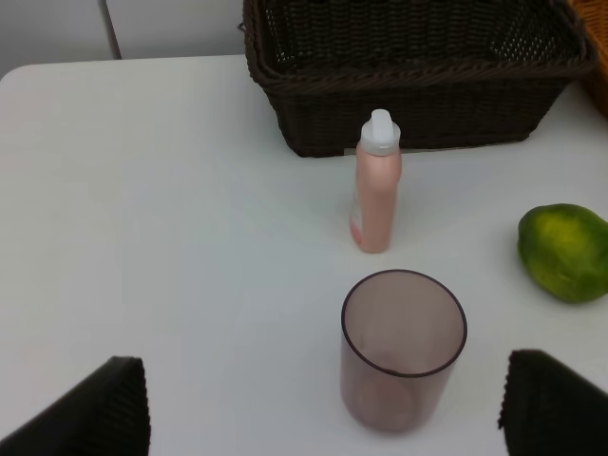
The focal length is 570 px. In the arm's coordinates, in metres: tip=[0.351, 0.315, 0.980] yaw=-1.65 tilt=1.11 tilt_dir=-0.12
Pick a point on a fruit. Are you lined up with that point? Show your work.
Fruit: pixel (562, 246)
Going straight down, the gripper lands: below the picture
Gap right in the picture: about 0.193 m
Gap up in the picture: about 0.200 m
Picture right, in the arm's axes = (cos(yaw), sin(yaw)) = (cos(-1.65), sin(-1.65)) = (-0.079, -0.997)
Picture up, in the arm's axes = (-sin(yaw), cos(yaw)) = (0.997, -0.079)
Move = gap right * picture right + gap up * picture up = 0.193 * (-0.079, -0.997) + 0.200 * (0.997, -0.079) = (0.184, -0.208) m
Goal = tip + move = (0.351, 0.315) + (0.184, -0.208) = (0.535, 0.107) m
Length of the move = sqrt(0.184^2 + (-0.208)^2) = 0.278 m
Lined up (within 0.02 m)? 0.278 >= 0.02, so no
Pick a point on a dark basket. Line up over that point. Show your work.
Dark basket: pixel (467, 73)
Going straight down, the gripper lands: below the picture
Gap right in the picture: about 0.139 m
Gap up in the picture: about 0.339 m
Picture right, in the arm's axes = (cos(yaw), sin(yaw)) = (cos(-1.65), sin(-1.65)) = (-0.079, -0.997)
Picture up, in the arm's axes = (-sin(yaw), cos(yaw)) = (0.997, -0.079)
Move = gap right * picture right + gap up * picture up = 0.139 * (-0.079, -0.997) + 0.339 * (0.997, -0.079) = (0.327, -0.165) m
Goal = tip + move = (0.351, 0.315) + (0.327, -0.165) = (0.678, 0.150) m
Length of the move = sqrt(0.327^2 + (-0.165)^2) = 0.366 m
Already lined up (within 0.02 m)? 0.366 >= 0.02, so no
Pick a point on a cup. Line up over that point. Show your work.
Cup: pixel (404, 322)
Going straight down, the gripper lands: below the picture
Gap right in the picture: about 0.074 m
Gap up in the picture: about 0.137 m
Picture right, in the arm's axes = (cos(yaw), sin(yaw)) = (cos(-1.65), sin(-1.65)) = (-0.079, -0.997)
Picture up, in the arm's axes = (-sin(yaw), cos(yaw)) = (0.997, -0.079)
Move = gap right * picture right + gap up * picture up = 0.074 * (-0.079, -0.997) + 0.137 * (0.997, -0.079) = (0.131, -0.085) m
Goal = tip + move = (0.351, 0.315) + (0.131, -0.085) = (0.482, 0.230) m
Length of the move = sqrt(0.131^2 + (-0.085)^2) = 0.156 m
Already lined up (within 0.02 m)? 0.156 >= 0.02, so no
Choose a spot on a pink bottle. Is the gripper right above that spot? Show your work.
Pink bottle: pixel (378, 154)
Going straight down, the gripper lands: below the picture
Gap right in the picture: about 0.061 m
Gap up in the picture: about 0.249 m
Picture right, in the arm's axes = (cos(yaw), sin(yaw)) = (cos(-1.65), sin(-1.65)) = (-0.079, -0.997)
Picture up, in the arm's axes = (-sin(yaw), cos(yaw)) = (0.997, -0.079)
Move = gap right * picture right + gap up * picture up = 0.061 * (-0.079, -0.997) + 0.249 * (0.997, -0.079) = (0.243, -0.080) m
Goal = tip + move = (0.351, 0.315) + (0.243, -0.080) = (0.594, 0.235) m
Length of the move = sqrt(0.243^2 + (-0.080)^2) = 0.256 m
Lined up (within 0.02 m)? 0.256 >= 0.02, so no
